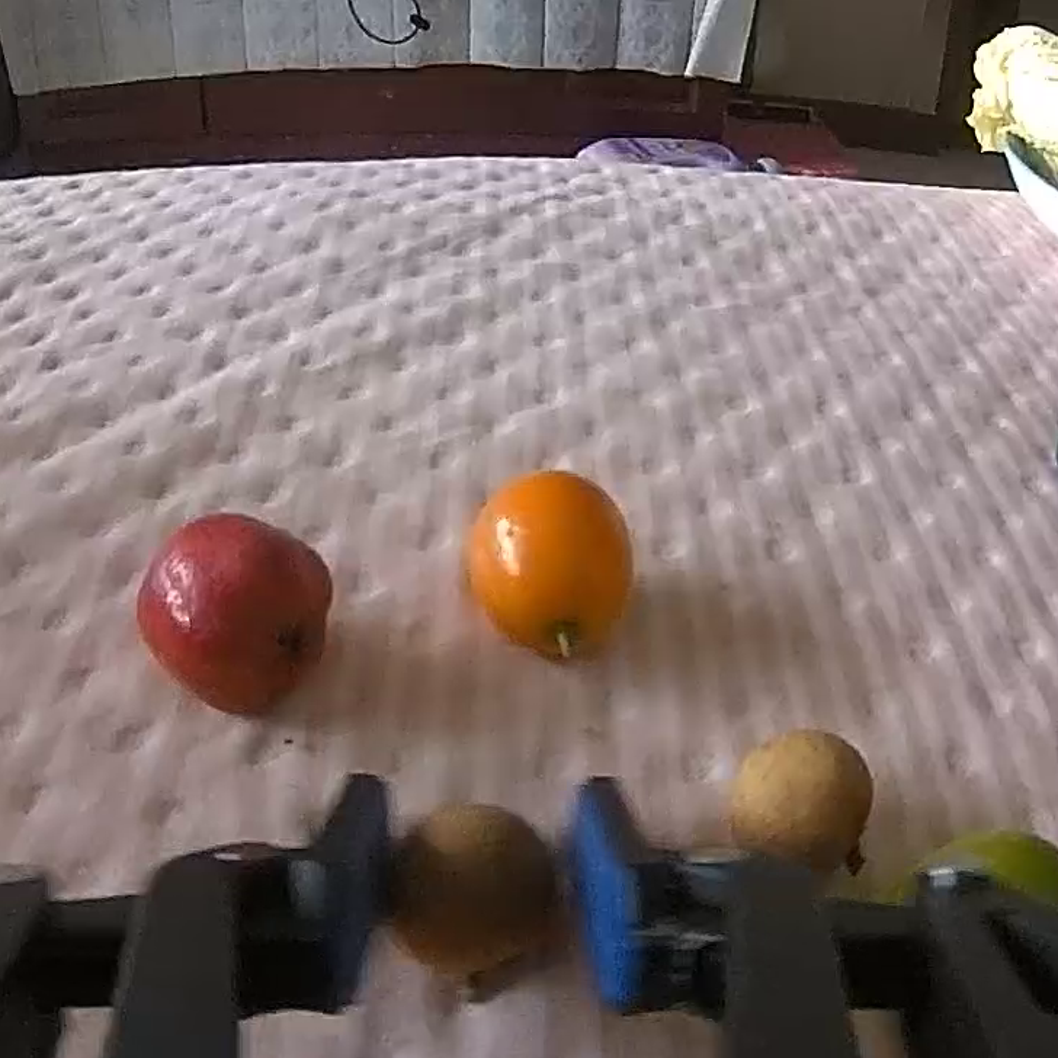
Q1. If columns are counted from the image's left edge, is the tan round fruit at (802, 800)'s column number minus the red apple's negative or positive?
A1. positive

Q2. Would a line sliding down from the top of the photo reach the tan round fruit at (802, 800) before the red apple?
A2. no

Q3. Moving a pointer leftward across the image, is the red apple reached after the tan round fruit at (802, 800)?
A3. yes

